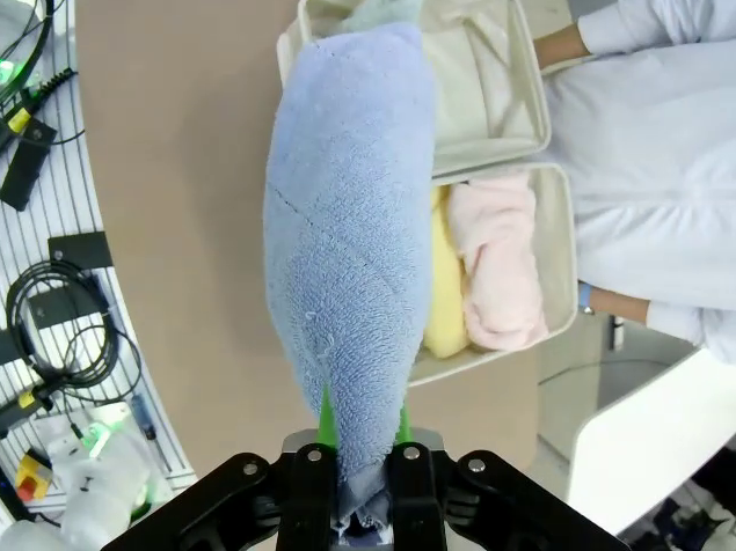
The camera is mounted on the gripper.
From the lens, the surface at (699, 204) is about 41 cm away.
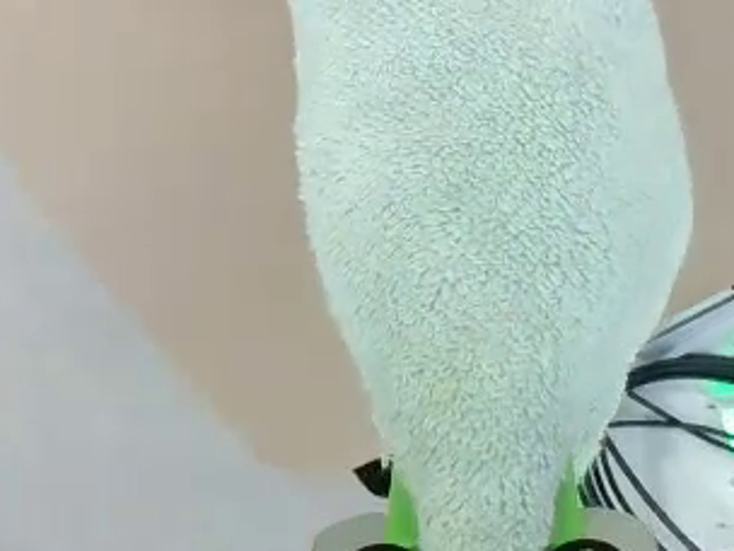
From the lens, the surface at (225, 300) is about 50 cm away.
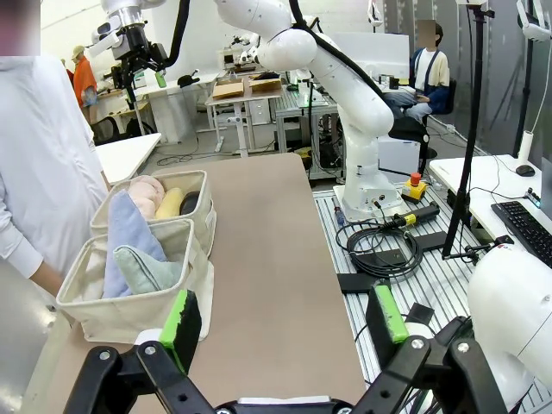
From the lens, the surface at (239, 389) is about 45 cm away.
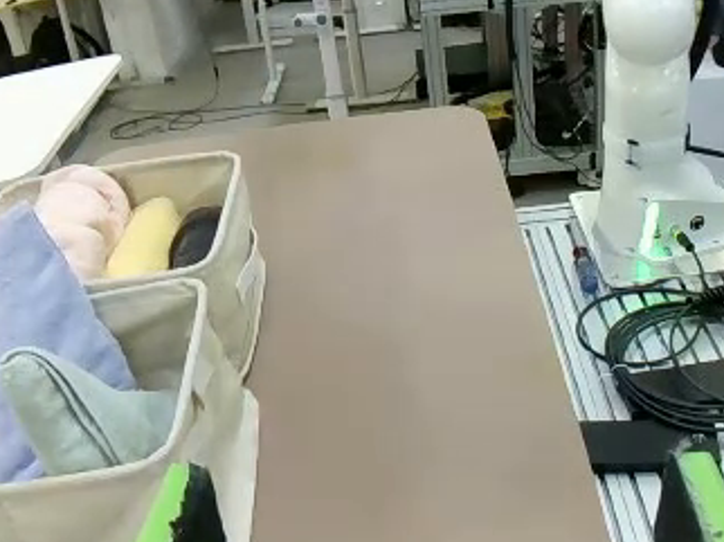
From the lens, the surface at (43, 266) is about 59 cm away.
